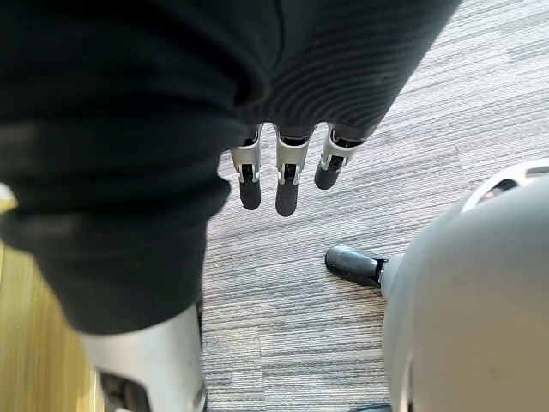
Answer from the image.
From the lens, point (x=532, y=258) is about 7.7 centimetres away.
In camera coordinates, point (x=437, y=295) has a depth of 11.6 centimetres.
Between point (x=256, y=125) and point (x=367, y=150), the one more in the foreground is point (x=256, y=125).
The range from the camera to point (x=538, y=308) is 7.3 centimetres.
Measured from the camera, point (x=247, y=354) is 54.7 centimetres away.
